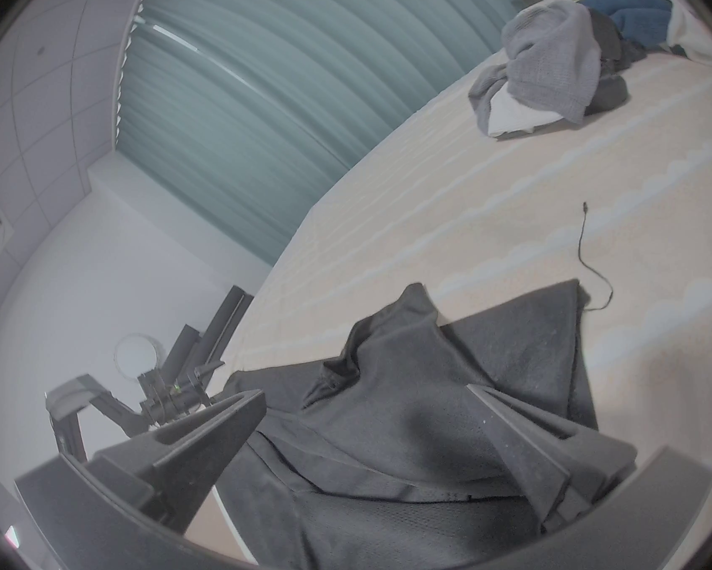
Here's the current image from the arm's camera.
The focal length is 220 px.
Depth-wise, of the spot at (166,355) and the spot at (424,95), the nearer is the spot at (424,95).
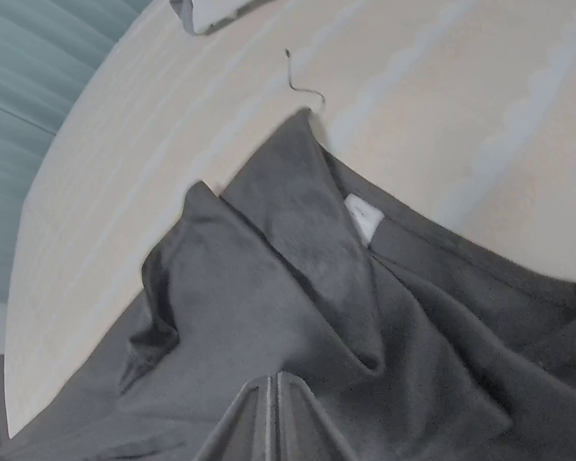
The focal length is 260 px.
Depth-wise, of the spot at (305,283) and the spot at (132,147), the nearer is the spot at (305,283).
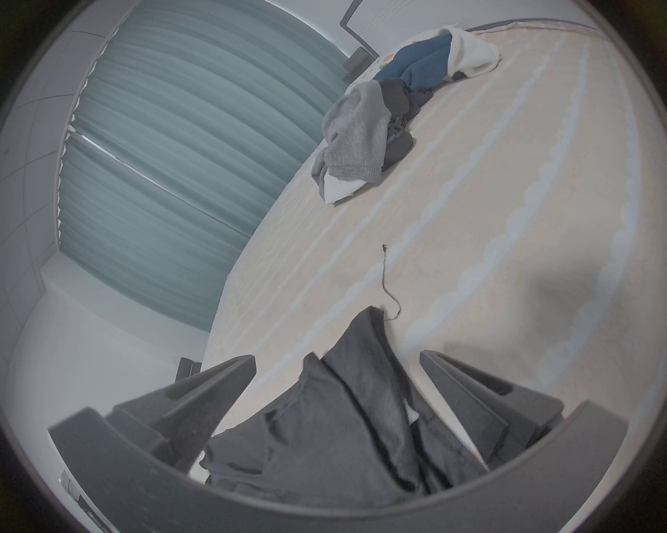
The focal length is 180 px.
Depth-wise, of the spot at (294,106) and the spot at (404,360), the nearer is the spot at (404,360).
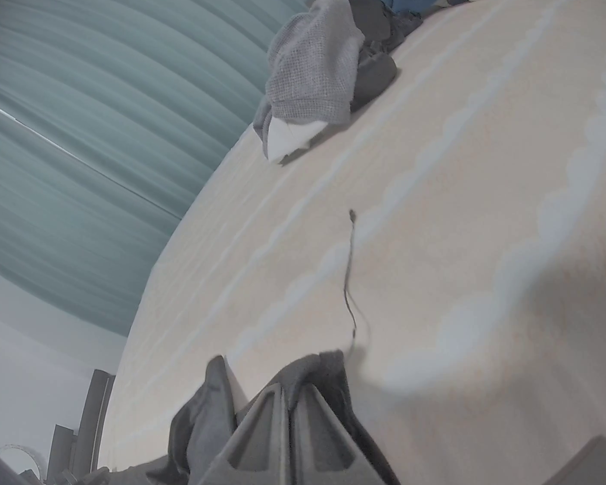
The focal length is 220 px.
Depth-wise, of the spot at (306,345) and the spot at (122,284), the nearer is the spot at (306,345).
